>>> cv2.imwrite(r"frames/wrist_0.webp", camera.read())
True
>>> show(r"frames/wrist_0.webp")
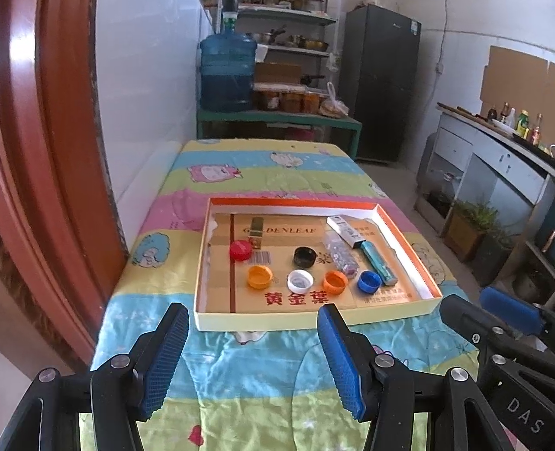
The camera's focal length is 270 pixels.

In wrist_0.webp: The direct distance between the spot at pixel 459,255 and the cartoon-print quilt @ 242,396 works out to 1525 millimetres.
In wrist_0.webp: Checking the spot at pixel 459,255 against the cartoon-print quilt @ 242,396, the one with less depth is the cartoon-print quilt @ 242,396.
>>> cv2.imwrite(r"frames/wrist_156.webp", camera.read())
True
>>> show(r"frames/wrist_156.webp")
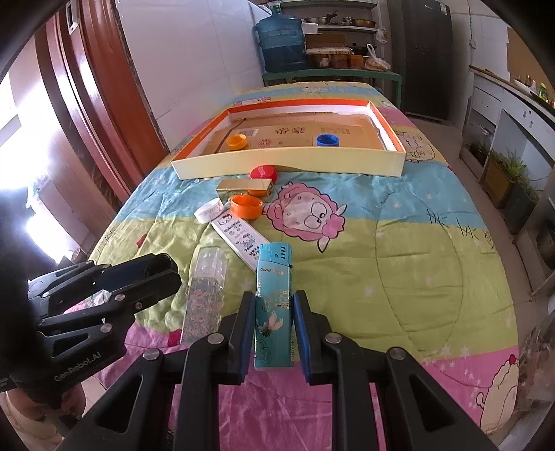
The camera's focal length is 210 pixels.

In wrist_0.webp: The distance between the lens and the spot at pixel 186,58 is 726 millimetres.
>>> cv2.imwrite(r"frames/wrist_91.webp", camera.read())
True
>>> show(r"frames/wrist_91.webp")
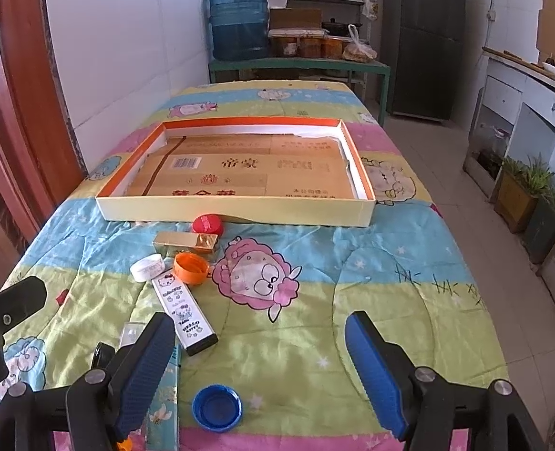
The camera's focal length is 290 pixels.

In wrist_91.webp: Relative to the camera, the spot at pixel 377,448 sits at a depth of 135 millimetres.
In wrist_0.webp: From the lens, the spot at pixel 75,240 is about 223 millimetres away.
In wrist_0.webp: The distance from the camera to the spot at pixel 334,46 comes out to 1921 millimetres.
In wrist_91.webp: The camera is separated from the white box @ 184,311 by 205 millimetres.
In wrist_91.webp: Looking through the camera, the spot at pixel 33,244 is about 273 millimetres away.
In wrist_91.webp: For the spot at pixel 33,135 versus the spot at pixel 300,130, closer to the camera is the spot at pixel 33,135.
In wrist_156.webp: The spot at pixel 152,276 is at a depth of 126 millimetres.
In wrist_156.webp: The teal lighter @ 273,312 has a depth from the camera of 114 millimetres.
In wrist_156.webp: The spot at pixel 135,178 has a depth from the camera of 347 millimetres.
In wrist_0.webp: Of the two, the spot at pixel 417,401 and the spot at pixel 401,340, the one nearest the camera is the spot at pixel 417,401.
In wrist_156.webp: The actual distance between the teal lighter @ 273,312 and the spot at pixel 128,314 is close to 88 millimetres.
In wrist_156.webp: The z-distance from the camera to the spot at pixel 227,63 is 566 millimetres.
